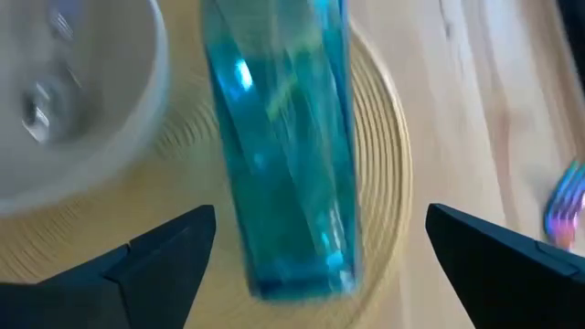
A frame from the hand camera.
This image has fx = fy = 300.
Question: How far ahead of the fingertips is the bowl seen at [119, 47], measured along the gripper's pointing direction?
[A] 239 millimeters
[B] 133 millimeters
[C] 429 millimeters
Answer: B

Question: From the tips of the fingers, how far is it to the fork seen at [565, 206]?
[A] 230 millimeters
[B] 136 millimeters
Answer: A

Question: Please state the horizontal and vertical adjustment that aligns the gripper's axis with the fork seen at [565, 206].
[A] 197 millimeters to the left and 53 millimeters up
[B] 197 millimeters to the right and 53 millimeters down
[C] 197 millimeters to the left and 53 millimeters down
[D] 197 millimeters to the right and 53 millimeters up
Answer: B

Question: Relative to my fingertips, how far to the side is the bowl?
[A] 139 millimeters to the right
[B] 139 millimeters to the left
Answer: B

